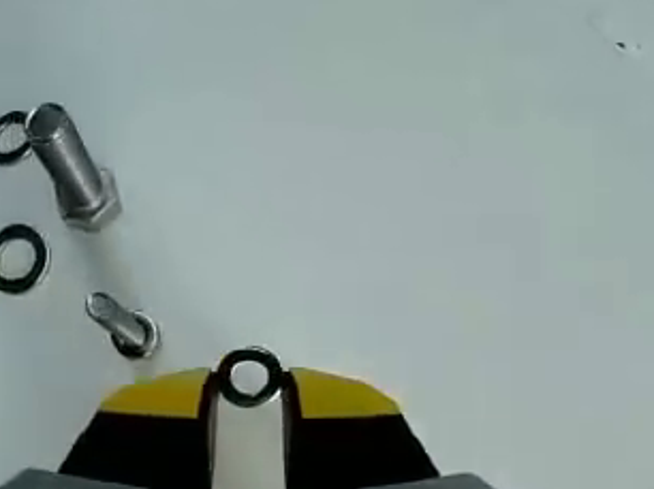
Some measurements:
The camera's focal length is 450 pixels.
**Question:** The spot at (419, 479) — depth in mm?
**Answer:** 69 mm

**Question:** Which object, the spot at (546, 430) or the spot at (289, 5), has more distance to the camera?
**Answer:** the spot at (289, 5)

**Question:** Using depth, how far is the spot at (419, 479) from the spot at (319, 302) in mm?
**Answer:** 134 mm

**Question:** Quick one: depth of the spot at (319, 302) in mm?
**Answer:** 201 mm

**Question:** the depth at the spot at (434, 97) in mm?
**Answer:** 260 mm

